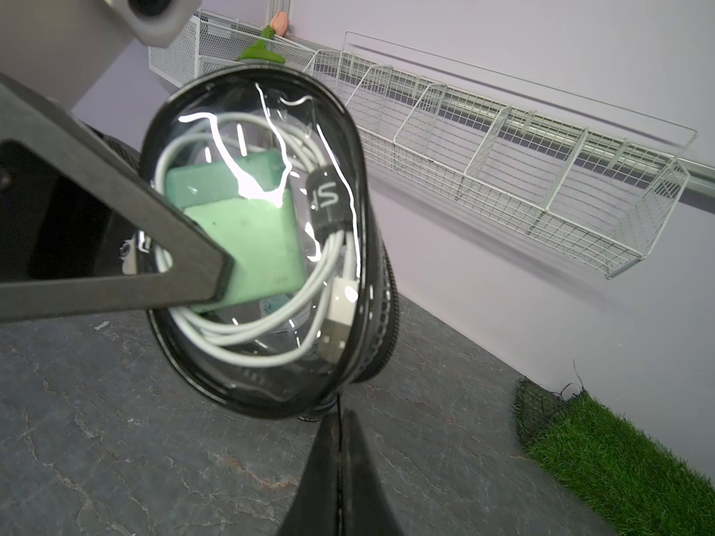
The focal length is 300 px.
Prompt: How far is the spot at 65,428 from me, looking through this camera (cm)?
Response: 31.8

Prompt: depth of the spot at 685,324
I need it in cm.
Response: 47.3

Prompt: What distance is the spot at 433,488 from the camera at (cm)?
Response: 40.1

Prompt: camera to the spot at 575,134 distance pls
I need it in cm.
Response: 45.7

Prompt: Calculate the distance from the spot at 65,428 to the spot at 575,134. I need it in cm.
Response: 74.6

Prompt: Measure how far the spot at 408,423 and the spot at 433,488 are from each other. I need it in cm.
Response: 8.0

